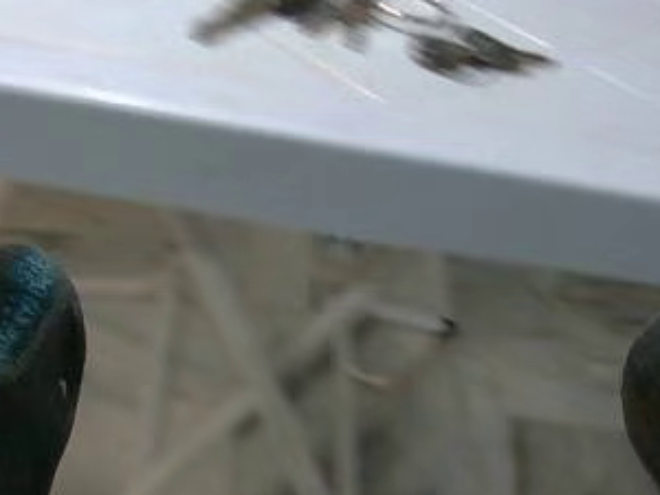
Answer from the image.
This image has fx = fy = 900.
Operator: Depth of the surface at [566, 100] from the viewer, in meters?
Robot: 0.382
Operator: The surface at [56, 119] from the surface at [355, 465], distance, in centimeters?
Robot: 84.8
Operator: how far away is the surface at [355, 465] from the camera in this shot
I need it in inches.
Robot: 43.0
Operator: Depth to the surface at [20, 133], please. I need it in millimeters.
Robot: 314
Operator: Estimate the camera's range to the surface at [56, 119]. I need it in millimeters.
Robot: 314
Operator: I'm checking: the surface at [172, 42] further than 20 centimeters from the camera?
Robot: Yes.
